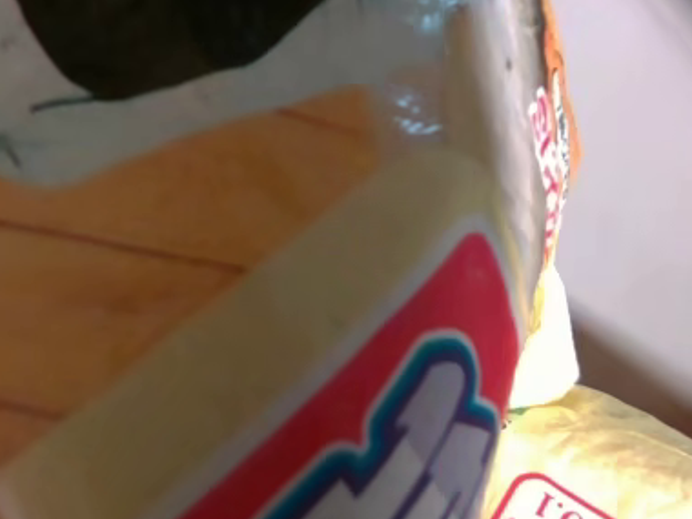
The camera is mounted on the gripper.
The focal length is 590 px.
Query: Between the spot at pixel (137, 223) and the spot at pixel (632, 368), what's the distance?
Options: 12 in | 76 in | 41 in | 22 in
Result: 41 in
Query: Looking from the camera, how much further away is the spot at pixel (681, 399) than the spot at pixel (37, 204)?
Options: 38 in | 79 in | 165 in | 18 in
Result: 38 in
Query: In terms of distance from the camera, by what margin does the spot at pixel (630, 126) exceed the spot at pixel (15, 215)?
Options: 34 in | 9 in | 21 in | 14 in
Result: 21 in
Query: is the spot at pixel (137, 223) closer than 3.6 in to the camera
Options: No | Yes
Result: Yes
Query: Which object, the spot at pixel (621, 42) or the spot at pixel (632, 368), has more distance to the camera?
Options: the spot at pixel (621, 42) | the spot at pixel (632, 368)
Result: the spot at pixel (632, 368)
